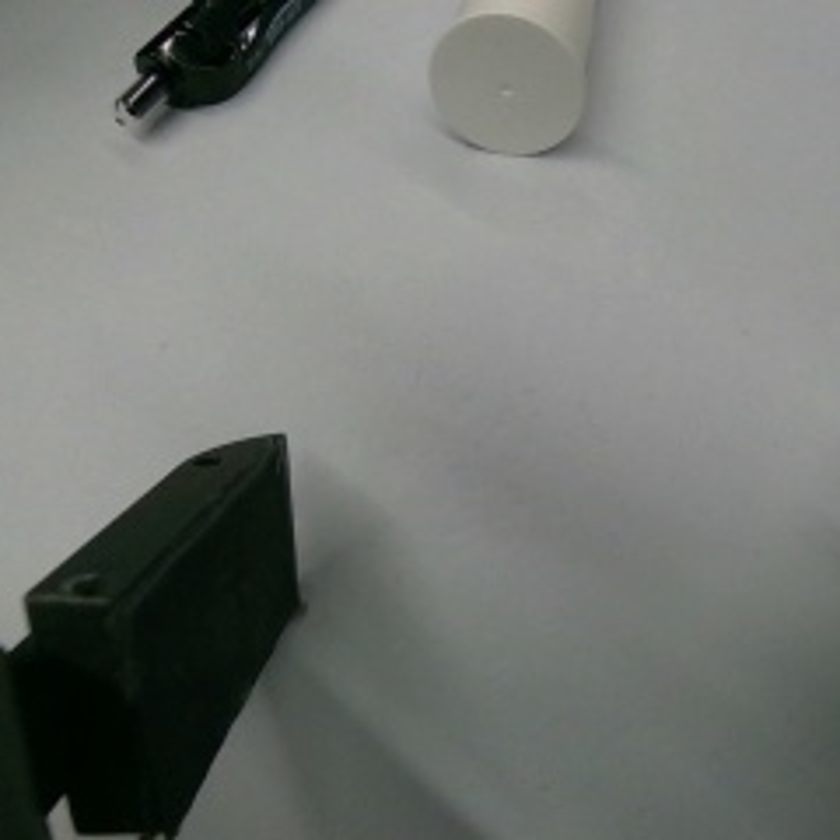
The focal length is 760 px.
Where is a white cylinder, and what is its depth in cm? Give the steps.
Pixel: (509, 68)
Edge pixels: (432, 77), (586, 77)
Apparent span = 586 - 432 = 154 px
Real span ~ 2.6 cm
Distance = focal length * real span / apparent span = 760 * 2.6 / 154 = 12.8 cm
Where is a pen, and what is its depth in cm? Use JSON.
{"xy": [204, 54], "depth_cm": 14.1}
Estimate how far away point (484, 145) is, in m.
0.136
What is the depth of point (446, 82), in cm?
12.7
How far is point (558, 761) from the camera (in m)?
0.089
